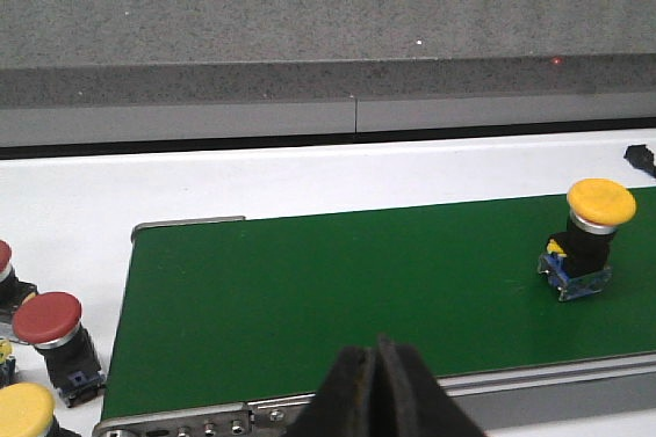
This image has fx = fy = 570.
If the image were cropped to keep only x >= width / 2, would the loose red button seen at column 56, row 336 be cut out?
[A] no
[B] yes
B
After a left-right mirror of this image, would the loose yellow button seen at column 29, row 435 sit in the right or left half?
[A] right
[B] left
A
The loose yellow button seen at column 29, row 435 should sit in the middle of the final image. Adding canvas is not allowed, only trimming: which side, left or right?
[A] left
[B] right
B
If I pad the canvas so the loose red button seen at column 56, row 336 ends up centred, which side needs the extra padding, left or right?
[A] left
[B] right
A
